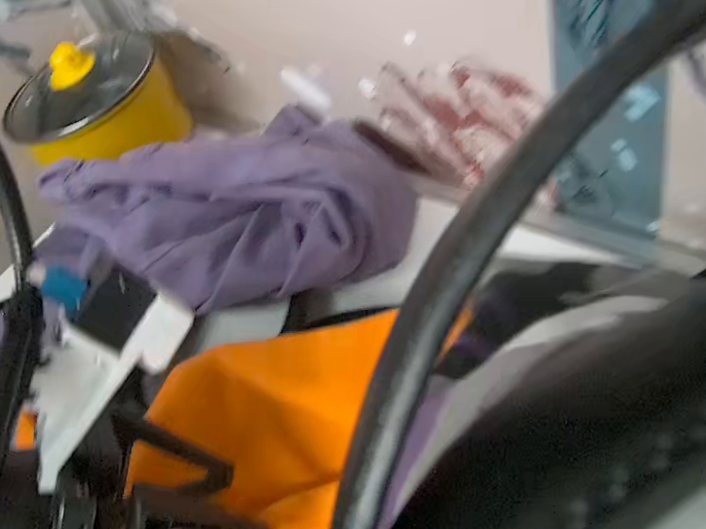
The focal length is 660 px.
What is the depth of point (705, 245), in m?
0.512
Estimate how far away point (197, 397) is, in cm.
41.9
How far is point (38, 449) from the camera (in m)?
0.286
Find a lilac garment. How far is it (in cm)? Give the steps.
Position in the image: (240, 219)
Edge pixels: (206, 139), (245, 302)
Span in the image = sqrt((245 - 206)**2 + (302 - 139)**2) = 168 px
Real span ~ 12.7 cm
Distance from the camera = focal length * real span / span in the image = 660 * 12.7 / 168 = 49.9 cm
